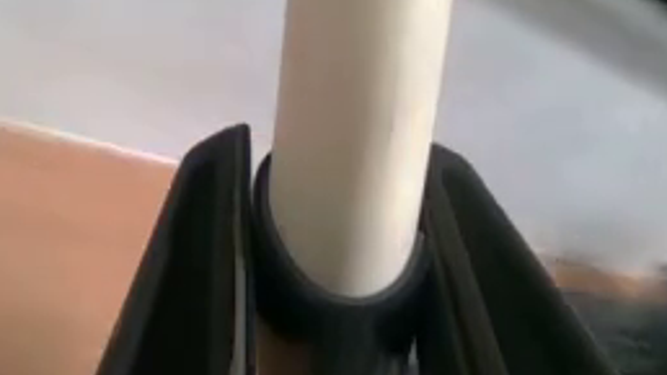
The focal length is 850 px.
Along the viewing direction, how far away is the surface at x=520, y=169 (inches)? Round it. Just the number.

40

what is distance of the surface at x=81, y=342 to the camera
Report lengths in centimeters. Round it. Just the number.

60

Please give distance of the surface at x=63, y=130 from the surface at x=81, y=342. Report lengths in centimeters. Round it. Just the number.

23

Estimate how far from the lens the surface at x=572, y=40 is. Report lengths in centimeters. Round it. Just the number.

86

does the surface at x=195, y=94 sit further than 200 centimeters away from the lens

no

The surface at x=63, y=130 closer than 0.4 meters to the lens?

no

